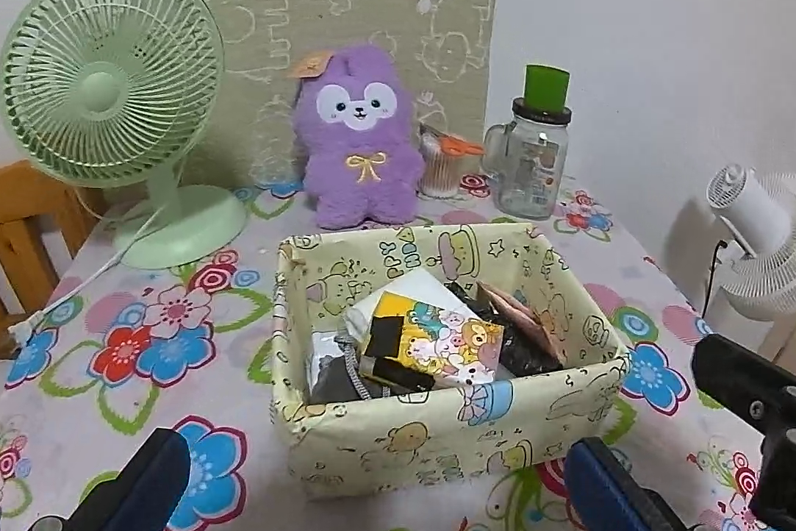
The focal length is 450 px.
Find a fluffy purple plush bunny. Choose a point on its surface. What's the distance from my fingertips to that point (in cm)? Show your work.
Where the fingertips would meet: at (373, 422), depth ≈ 13.1 cm
Fluffy purple plush bunny: at (354, 113), depth ≈ 47.0 cm
Forward = object depth - fingertip depth = 47.0 - 13.1 = 33.9 cm
Right of the fingertips ≈ -2.1 cm
Down from the fingertips ≈ -24.6 cm
Straight-line distance = √(forward² + right² + down²) = √(33.9² + (-2.1)² + (-24.6)²) = 41.9 cm
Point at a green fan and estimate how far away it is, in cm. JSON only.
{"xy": [109, 79], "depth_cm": 28.5}
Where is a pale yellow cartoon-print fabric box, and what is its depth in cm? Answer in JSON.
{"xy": [354, 448], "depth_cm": 20.9}
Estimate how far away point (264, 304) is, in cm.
41.1
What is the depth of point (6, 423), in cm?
28.6
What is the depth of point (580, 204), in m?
0.57
